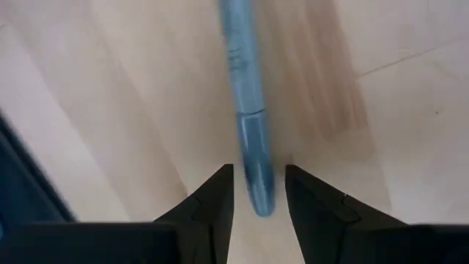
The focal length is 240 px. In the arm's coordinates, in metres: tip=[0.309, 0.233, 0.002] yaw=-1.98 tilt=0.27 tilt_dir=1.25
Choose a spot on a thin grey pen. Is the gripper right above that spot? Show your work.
Thin grey pen: at (245, 95)
Where the gripper would land: (258, 173)
Error right in the image ≈ -0.007 m
Error up in the image ≈ 0.035 m
Image right, in the arm's axes = (cos(yaw), sin(yaw)) = (cos(-1.98), sin(-1.98)) = (-0.398, -0.917)
Image up, in the arm's axes = (-sin(yaw), cos(yaw)) = (0.917, -0.398)
Move = error right × image right + error up × image up = -0.007 × (-0.398, -0.917) + 0.035 × (0.917, -0.398) = (0.035, -0.008) m
Target = tip + move = (0.309, 0.233) + (0.035, -0.008) = (0.344, 0.225) m
Length of the move = √(0.035² + (-0.008)²) = 0.036 m
Lined up (within 0.02 m)? 0.036 ≥ 0.02, so no
